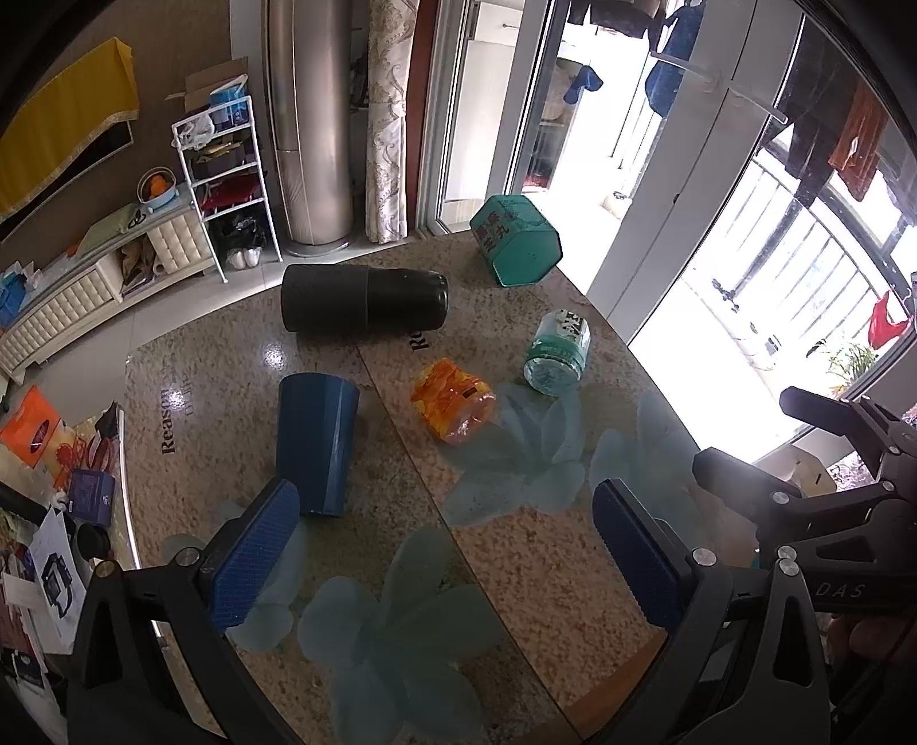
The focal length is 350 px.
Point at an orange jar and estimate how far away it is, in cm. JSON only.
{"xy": [452, 407], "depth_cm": 29.6}
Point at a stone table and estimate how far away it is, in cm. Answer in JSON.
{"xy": [516, 562], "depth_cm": 28.8}
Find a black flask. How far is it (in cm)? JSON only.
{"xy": [363, 306], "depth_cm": 34.6}
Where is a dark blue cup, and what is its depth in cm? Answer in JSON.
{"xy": [314, 444], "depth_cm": 26.3}
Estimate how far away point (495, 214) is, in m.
0.416
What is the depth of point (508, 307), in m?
0.449
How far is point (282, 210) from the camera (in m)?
1.398
